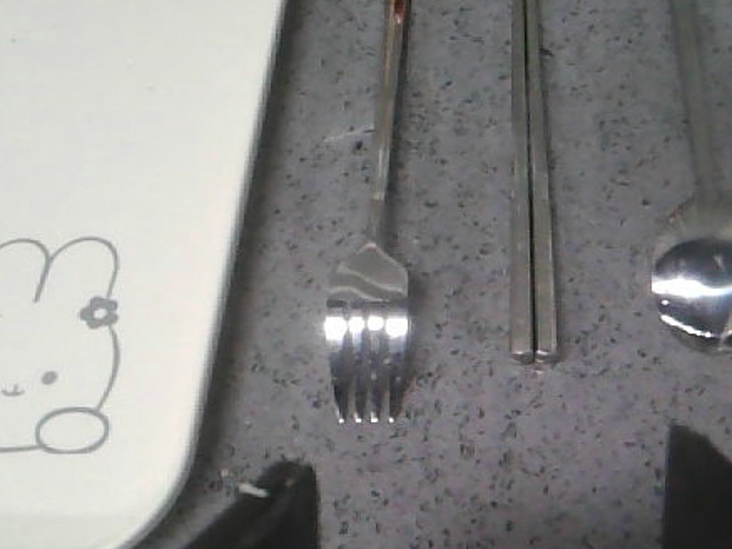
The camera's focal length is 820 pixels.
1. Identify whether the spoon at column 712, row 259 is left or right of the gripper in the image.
right
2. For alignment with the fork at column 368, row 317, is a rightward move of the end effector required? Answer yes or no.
no
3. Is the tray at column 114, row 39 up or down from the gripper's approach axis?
up
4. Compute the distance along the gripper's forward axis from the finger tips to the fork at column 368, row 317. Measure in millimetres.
124 mm
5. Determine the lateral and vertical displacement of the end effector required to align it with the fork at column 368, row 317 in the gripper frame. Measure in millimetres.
left 36 mm / down 21 mm
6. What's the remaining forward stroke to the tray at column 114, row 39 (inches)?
8.8 in
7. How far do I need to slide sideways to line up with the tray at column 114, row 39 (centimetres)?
left 14.1 cm
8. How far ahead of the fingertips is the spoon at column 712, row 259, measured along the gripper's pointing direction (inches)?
5.6 in
